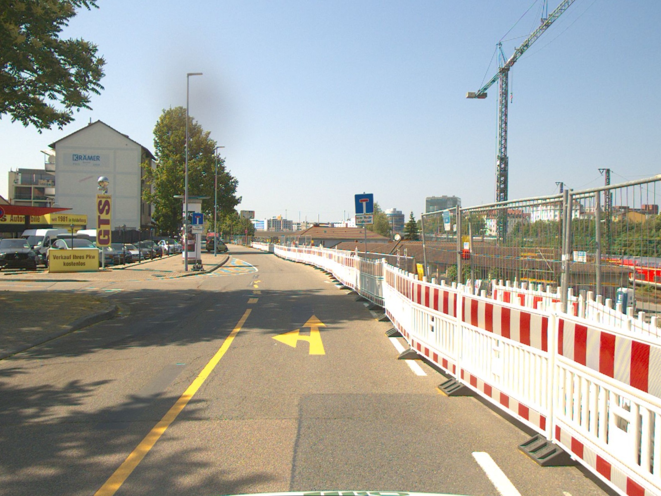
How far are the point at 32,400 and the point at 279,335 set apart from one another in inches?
192

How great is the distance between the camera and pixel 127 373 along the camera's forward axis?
8379 millimetres

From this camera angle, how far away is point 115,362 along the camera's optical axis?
30.1 feet

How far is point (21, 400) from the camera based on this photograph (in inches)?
274

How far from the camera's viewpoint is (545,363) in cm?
527

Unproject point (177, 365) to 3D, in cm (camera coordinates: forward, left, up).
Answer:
(883, 203, -148)

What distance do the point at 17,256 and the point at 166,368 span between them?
2910 centimetres

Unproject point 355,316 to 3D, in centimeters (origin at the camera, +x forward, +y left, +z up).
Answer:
(1407, -52, -138)

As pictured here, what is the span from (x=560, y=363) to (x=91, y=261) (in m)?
32.0

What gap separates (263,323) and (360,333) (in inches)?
92.4

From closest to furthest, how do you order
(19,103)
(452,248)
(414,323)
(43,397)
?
(43,397) < (414,323) < (452,248) < (19,103)

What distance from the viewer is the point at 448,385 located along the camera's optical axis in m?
7.34

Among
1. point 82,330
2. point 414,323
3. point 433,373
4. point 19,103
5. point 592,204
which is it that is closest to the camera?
point 592,204

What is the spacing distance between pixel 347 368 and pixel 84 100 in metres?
14.7

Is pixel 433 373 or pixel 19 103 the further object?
pixel 19 103

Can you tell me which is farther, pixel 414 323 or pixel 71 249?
pixel 71 249

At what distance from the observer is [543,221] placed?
672 cm

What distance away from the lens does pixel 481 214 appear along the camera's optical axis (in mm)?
8760

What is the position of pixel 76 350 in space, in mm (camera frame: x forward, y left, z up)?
(10211, 3902, -1501)

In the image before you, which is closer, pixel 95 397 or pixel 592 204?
pixel 592 204

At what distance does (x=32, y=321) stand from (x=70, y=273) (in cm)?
2147

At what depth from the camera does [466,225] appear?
9.27m

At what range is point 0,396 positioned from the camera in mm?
7161
